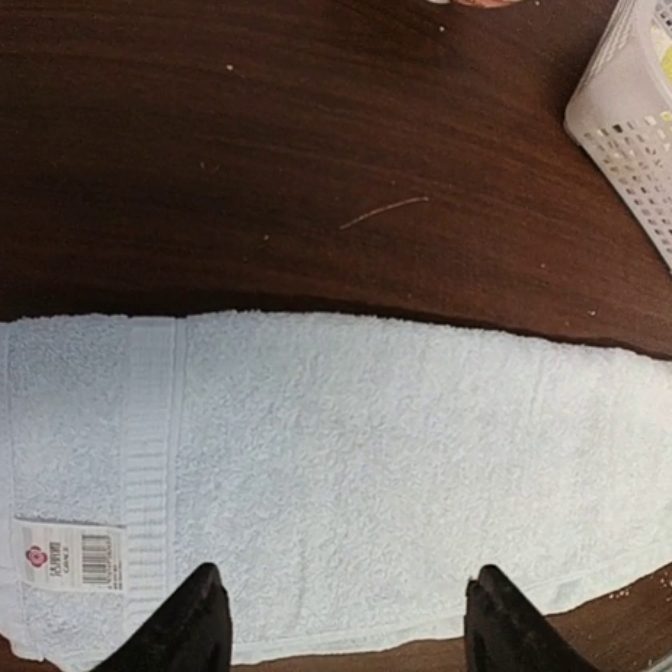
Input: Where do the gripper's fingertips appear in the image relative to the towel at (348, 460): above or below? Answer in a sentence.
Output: The gripper's fingertips appear below the towel at (348, 460) in the image.
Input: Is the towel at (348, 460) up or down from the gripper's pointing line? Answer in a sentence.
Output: Shift down.
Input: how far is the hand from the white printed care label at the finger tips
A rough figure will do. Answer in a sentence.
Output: That's about 14 cm.
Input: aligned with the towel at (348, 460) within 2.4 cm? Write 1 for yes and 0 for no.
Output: 0
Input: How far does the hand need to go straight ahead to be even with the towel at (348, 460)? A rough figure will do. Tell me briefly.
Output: Around 11 cm to go.
